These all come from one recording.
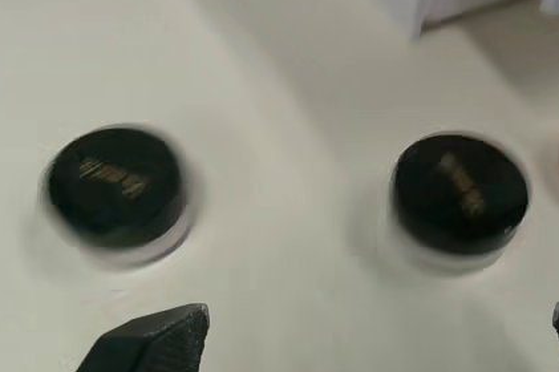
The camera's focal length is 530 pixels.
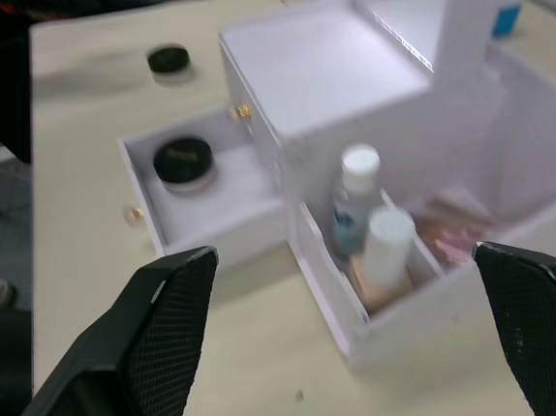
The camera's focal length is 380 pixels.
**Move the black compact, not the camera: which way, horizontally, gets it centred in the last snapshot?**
Right.

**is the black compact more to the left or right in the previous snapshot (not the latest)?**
Right.

